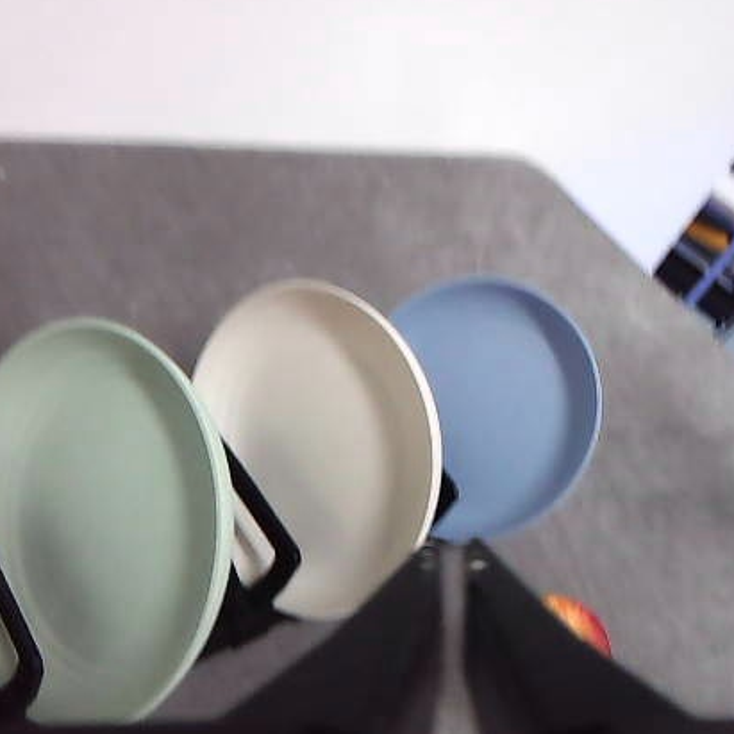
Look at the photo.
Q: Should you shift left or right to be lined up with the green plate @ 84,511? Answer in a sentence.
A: Relative to the gripper, the green plate @ 84,511 is on the left.
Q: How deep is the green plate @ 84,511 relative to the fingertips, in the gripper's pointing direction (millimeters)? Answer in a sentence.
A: For the fingertips to be even with the green plate @ 84,511, the arm must advance 267 mm.
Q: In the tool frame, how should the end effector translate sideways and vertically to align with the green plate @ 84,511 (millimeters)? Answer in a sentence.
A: To center the green plate @ 84,511 on the tool axis, the gripper moves 190 mm to the left and 128 mm down.
